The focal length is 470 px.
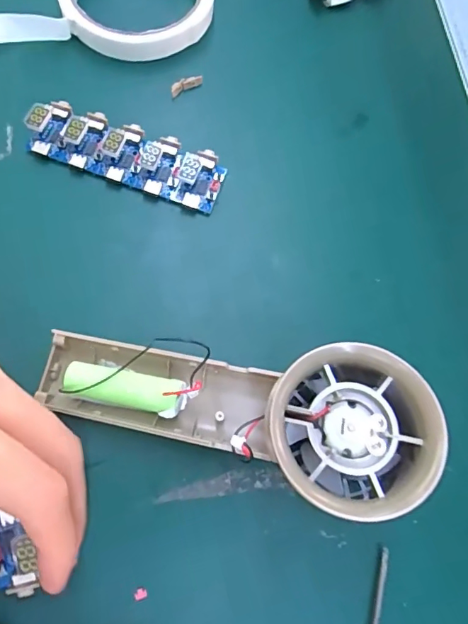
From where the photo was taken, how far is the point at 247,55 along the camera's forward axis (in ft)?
1.21

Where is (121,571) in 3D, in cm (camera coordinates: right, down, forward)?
(-4.7, 10.6, 20.4)

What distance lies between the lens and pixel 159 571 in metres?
0.21

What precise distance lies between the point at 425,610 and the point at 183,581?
10.0 centimetres

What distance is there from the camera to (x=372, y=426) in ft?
0.60

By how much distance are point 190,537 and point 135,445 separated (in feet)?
0.14

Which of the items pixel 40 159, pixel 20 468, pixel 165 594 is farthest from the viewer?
pixel 40 159

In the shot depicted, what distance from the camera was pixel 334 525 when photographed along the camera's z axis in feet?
0.72

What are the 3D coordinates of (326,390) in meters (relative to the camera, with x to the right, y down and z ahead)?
(0.034, 0.028, 0.184)

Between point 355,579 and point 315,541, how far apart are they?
0.82 inches

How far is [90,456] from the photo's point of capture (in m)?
0.21

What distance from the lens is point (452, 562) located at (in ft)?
0.73

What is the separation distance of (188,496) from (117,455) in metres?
0.04

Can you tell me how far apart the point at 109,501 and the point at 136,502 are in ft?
0.04

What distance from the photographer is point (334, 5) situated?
0.30m

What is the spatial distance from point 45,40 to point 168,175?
0.12 meters

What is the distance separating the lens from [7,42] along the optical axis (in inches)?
10.19

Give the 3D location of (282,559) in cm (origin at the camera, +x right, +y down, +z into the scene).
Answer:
(1.9, 10.3, 21.2)

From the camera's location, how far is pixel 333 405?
187 millimetres

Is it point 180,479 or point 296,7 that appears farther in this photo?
point 296,7

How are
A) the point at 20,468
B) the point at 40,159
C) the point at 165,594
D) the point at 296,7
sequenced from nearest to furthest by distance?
the point at 20,468 < the point at 165,594 < the point at 40,159 < the point at 296,7

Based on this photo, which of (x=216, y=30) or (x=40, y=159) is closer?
(x=40, y=159)

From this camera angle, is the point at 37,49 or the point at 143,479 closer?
the point at 143,479
